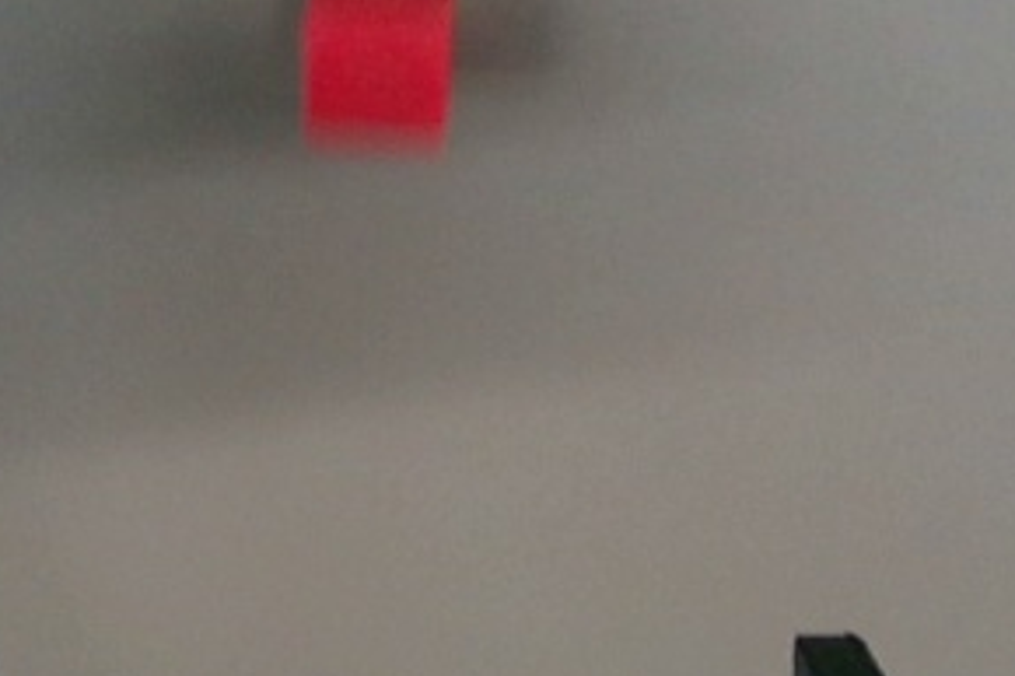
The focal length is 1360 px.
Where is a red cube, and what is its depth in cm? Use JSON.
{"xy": [379, 50], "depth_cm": 32.4}
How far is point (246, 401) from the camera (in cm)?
42.2
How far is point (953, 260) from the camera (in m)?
0.390
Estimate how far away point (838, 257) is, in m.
0.390
